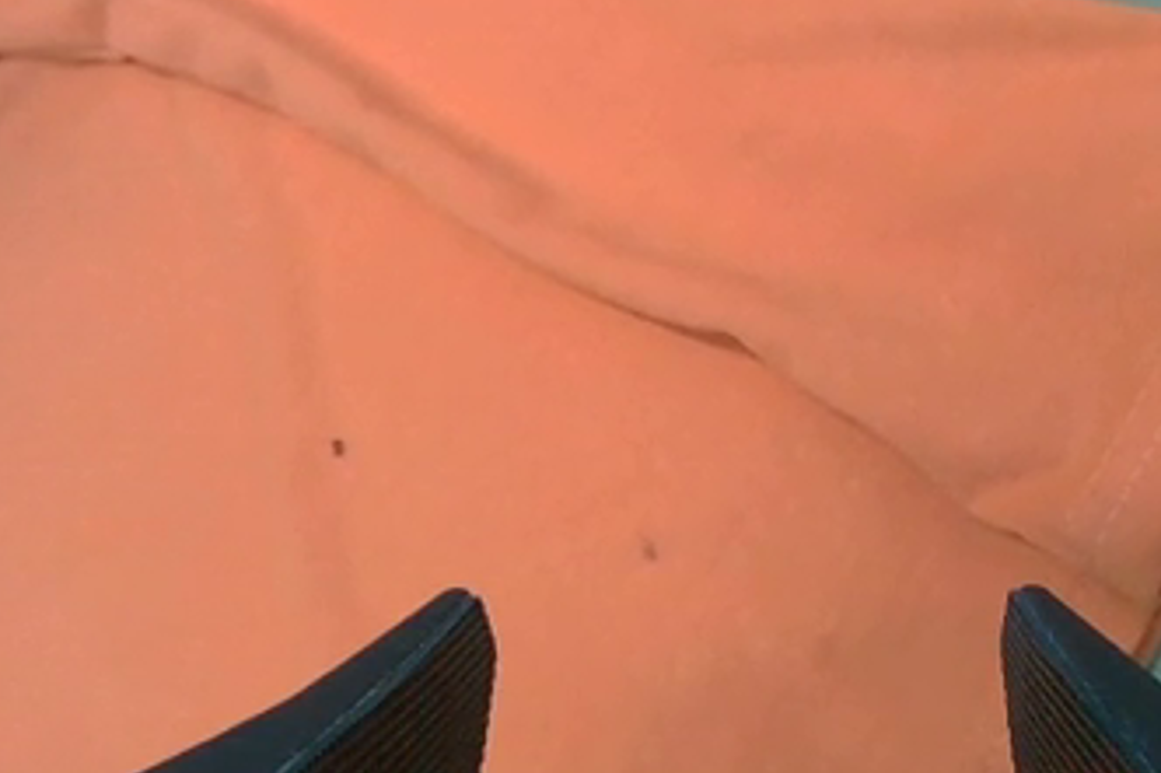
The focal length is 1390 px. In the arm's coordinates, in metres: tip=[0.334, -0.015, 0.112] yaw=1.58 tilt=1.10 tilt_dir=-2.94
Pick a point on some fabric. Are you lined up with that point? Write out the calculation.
Fabric: pixel (260, 204)
Spot straight below the gripper: (965, 656)
Gap right in the image ~ -0.160 m
Gap up in the image ~ 0.105 m
Image right, in the arm's axes = (cos(yaw), sin(yaw)) = (cos(1.58), sin(1.58)) = (-0.009, 1.000)
Image up, in the arm's axes = (-sin(yaw), cos(yaw)) = (-1.000, -0.009)
Move = gap right * image right + gap up * image up = -0.160 * (-0.009, 1.000) + 0.105 * (-1.000, -0.009) = (-0.104, -0.161) m
Target = tip + move = (0.334, -0.015) + (-0.104, -0.161) = (0.230, -0.176) m
Length of the move = sqrt((-0.104)**2 + (-0.161)**2) = 0.192 m
Lined up (within 0.02 m)? 0.192 >= 0.02, so no
